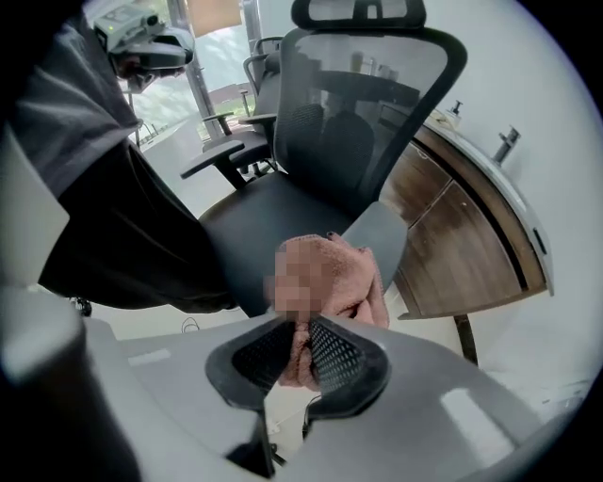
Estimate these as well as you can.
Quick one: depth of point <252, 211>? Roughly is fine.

49 cm

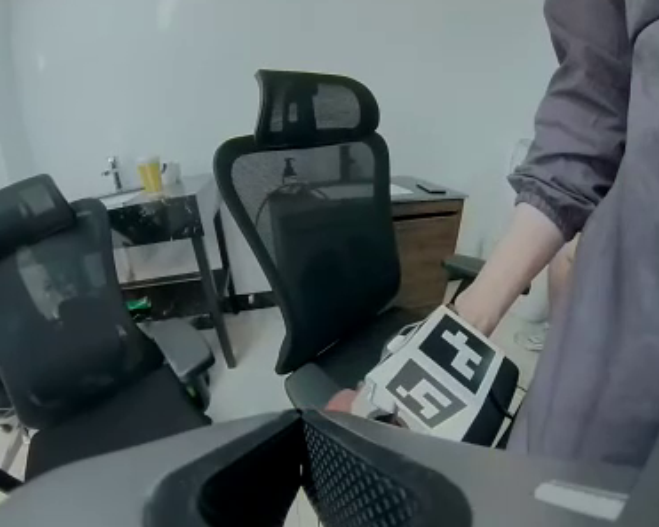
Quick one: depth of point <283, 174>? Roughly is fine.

56 cm

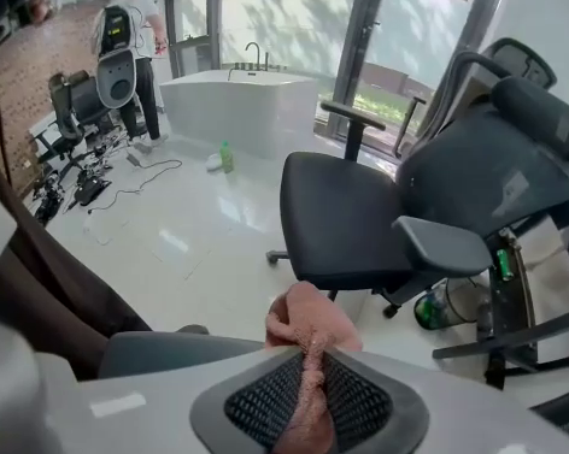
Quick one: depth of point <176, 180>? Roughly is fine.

131 cm

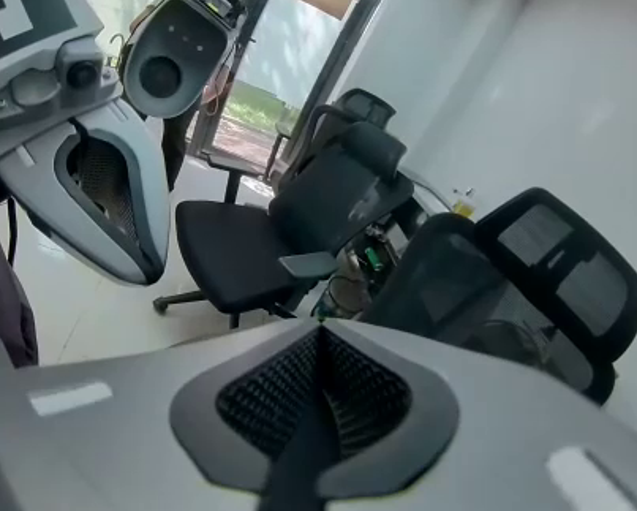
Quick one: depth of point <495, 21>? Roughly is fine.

90 cm

